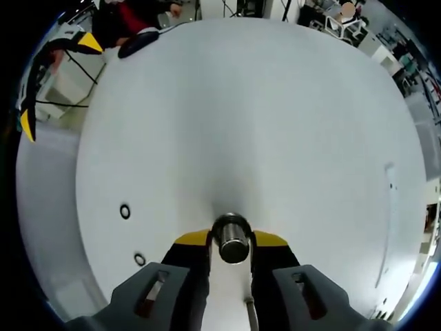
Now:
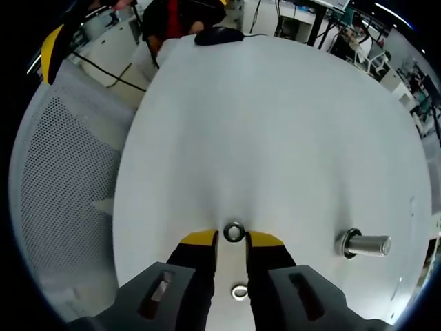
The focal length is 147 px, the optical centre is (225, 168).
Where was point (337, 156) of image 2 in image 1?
[219, 131]
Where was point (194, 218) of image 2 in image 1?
[108, 203]
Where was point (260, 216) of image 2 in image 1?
[139, 199]
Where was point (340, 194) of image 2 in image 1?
[221, 172]
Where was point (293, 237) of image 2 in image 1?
[166, 216]
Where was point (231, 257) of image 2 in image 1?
[129, 230]
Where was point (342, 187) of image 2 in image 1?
[225, 164]
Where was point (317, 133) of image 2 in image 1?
[195, 113]
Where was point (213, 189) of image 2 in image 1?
[114, 182]
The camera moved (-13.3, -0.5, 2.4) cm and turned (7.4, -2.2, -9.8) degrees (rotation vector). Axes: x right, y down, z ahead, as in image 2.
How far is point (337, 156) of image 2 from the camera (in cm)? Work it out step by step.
Same point in image 1: (219, 131)
Lens distortion: too large to triangulate
Estimated depth ≈ 14.2 cm
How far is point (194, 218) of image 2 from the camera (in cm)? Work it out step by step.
Same point in image 1: (108, 203)
Lens distortion: too large to triangulate
Estimated depth ≈ 12.5 cm
